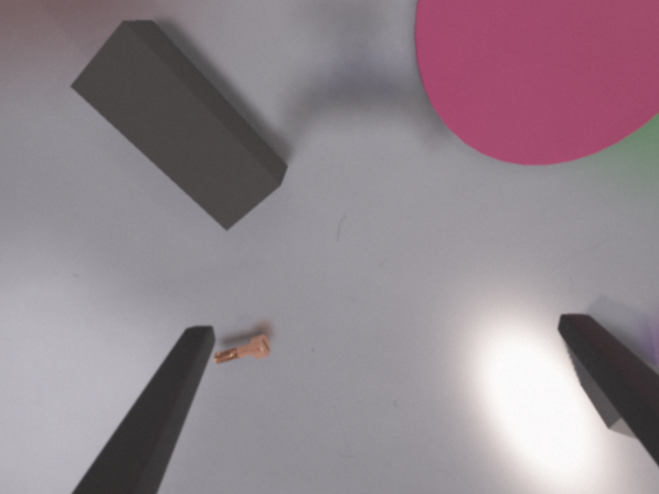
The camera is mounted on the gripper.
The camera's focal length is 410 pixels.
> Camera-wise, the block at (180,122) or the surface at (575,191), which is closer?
block at (180,122)
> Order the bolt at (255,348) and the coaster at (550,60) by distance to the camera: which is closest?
coaster
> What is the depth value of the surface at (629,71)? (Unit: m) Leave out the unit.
0.143
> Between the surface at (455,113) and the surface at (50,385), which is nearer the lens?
surface at (455,113)
